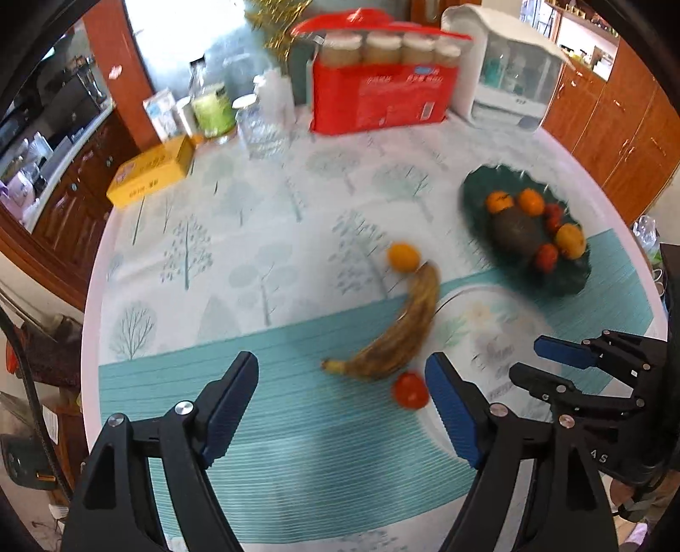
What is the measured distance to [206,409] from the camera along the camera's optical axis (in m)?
0.073

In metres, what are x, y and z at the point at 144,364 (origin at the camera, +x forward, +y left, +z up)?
(0.243, 0.236, -0.094)

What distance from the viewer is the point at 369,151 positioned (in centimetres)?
39.1

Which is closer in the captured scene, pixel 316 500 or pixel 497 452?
pixel 497 452

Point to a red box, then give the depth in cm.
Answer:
(383,102), 36.1 cm

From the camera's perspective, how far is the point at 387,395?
232 mm

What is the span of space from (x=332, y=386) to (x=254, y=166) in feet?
1.164

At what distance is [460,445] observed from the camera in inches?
2.77

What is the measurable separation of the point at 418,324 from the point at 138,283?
1.201ft

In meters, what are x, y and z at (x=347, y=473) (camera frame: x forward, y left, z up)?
(0.198, -0.008, -0.172)

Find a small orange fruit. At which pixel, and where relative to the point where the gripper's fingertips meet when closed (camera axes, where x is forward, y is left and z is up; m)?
(403, 256), offset (0.138, -0.068, 0.068)

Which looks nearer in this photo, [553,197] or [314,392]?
[314,392]

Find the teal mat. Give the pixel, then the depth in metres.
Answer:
(276, 425), 0.220 metres

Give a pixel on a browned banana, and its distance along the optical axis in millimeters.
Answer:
[395,336], 225 millimeters

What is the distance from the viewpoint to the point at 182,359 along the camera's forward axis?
248mm

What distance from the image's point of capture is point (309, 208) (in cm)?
33.4

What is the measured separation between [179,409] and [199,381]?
20.1cm

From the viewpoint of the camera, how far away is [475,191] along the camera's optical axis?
32.2 centimetres

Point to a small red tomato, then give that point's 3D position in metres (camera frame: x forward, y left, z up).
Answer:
[410,390], at (0.210, -0.063, -0.089)

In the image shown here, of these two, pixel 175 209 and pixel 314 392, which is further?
pixel 175 209

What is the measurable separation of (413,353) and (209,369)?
207 mm

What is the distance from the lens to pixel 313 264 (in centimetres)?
29.6
